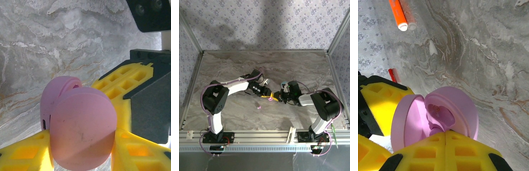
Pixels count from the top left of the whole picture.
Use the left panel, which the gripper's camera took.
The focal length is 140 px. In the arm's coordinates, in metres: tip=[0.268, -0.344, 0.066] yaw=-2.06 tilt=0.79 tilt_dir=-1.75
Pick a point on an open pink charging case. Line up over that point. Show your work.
Open pink charging case: pixel (80, 131)
Going straight down, the gripper lands at: (80, 138)
Offset right in the image ≈ -0.007 m
Offset up in the image ≈ 0.012 m
Image right, in the arm's axes = (cos(yaw), sin(yaw)) = (cos(-2.06), sin(-2.06)) = (-0.470, -0.883)
Image up, in the arm's axes = (-sin(yaw), cos(yaw)) = (0.883, -0.470)
Move = offset right * image right + offset up * image up = -0.007 * (-0.470, -0.883) + 0.012 * (0.883, -0.470) = (0.014, 0.001) m
New position = tip + move = (0.268, -0.344) + (0.014, 0.001) = (0.282, -0.343) m
Length of the move = sqrt(0.014^2 + 0.001^2) = 0.014 m
Lined up before moving (within 0.02 m)? 0.014 < 0.02, so yes
